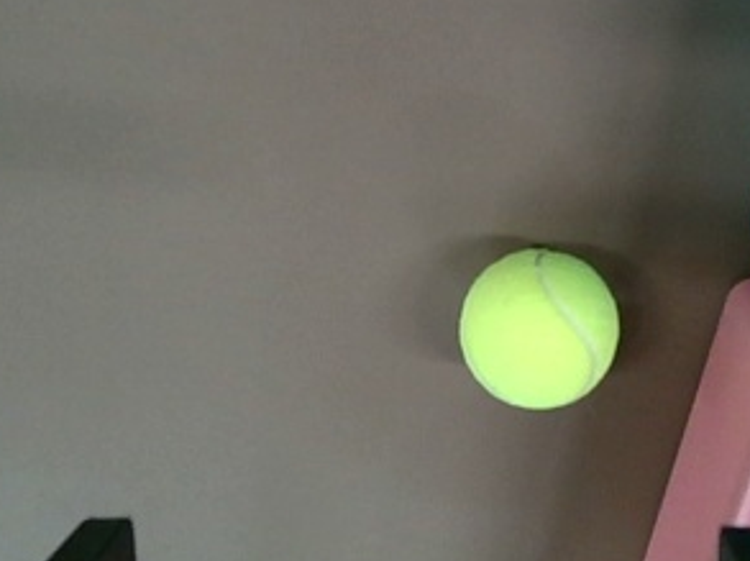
How far is the ball @ (536,316) from me, looking through this camera? Use millimetres.
Answer: 390 millimetres
Any idea how wide the ball @ (536,316) is? Use millimetres.
Answer: 65 millimetres
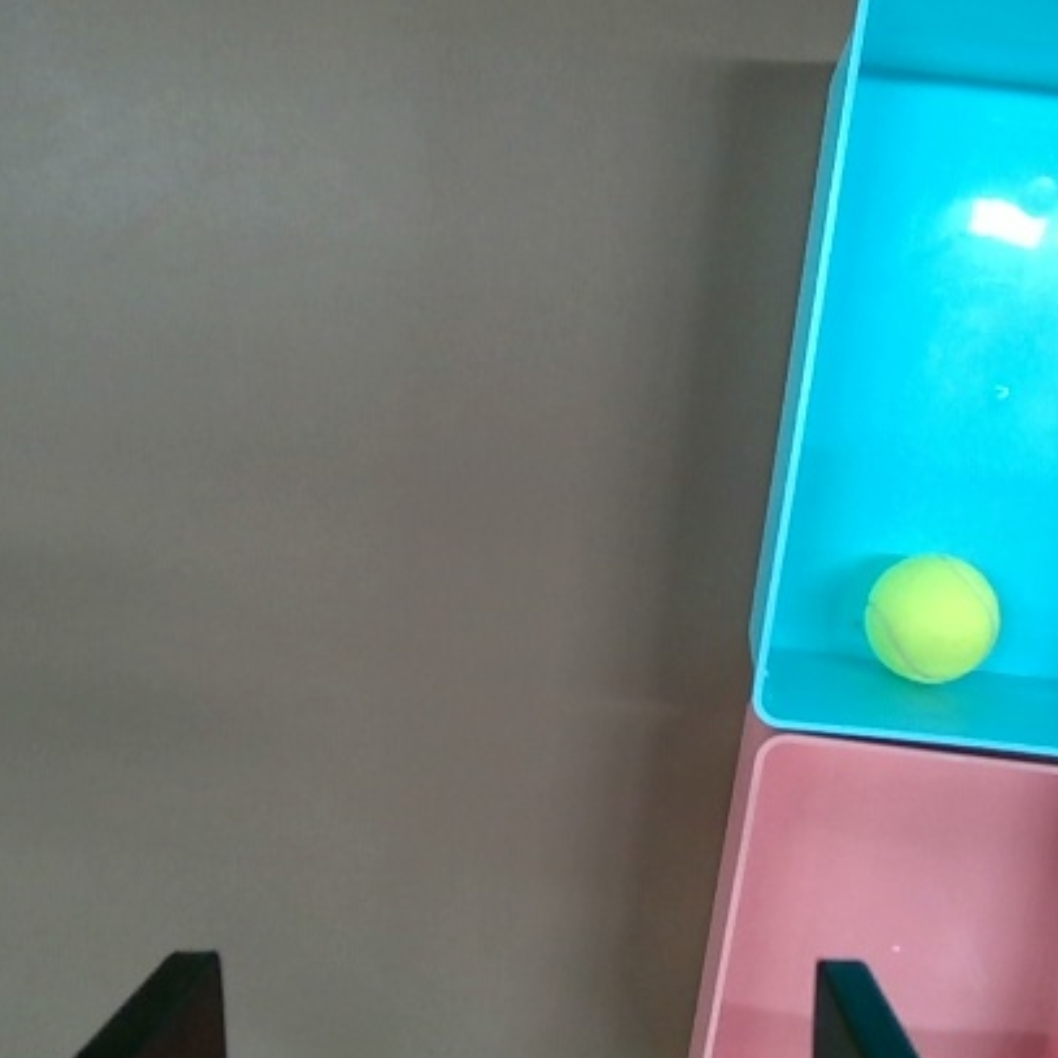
How far is the pink bin @ (1035,908) from me, looking through this camera? Use millimetres.
Answer: 596 millimetres
